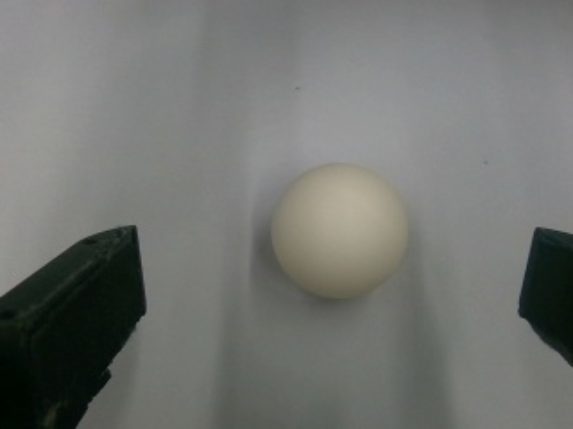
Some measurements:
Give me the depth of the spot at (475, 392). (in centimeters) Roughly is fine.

12 cm

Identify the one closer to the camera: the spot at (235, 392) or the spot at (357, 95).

the spot at (235, 392)

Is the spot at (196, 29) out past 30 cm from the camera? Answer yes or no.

no

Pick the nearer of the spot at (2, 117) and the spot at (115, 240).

the spot at (115, 240)

